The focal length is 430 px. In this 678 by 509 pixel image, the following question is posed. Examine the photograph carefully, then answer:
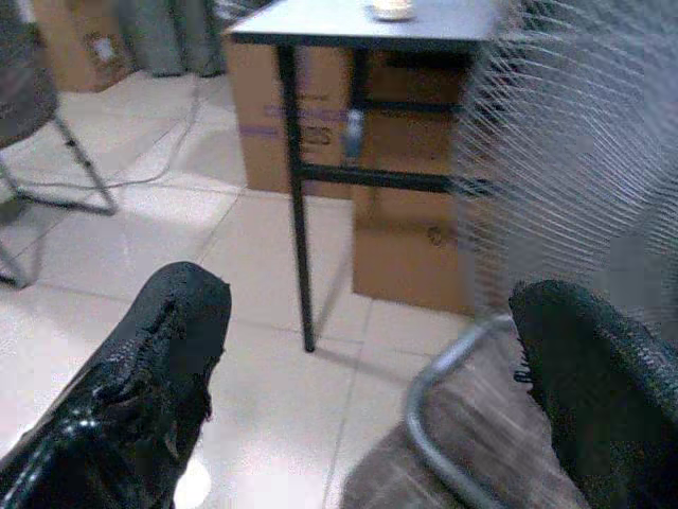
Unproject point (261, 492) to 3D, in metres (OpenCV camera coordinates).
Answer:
(-0.135, 0.425, 0.762)

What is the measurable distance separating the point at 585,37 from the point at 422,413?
344 millimetres

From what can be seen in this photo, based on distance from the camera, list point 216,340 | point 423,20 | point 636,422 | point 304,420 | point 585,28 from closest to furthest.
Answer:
1. point 636,422
2. point 216,340
3. point 585,28
4. point 423,20
5. point 304,420

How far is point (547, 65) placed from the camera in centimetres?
23.0

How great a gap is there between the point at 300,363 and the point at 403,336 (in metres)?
0.241

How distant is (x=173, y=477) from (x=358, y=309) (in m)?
1.003

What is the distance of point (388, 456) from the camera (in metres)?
0.405

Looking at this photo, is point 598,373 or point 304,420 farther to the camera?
point 304,420

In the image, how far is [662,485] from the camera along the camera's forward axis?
0.206ft

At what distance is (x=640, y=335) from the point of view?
6.8cm

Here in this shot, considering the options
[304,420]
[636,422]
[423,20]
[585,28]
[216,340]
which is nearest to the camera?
[636,422]

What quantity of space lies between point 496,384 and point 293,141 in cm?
47.7

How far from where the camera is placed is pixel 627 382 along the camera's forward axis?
66 millimetres

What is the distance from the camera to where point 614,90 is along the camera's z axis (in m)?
0.218

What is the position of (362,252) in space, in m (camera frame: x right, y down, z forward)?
(0.057, 0.005, 0.990)

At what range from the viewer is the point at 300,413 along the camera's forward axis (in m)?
0.869

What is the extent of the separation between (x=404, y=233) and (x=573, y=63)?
0.687 meters

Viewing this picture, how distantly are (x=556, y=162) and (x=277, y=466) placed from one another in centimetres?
74.6

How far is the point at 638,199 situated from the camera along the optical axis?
0.759 ft

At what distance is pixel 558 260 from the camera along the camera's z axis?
0.267 m

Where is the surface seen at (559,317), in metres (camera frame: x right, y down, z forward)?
(0.043, 0.013, 0.084)

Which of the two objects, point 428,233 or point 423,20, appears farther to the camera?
point 428,233
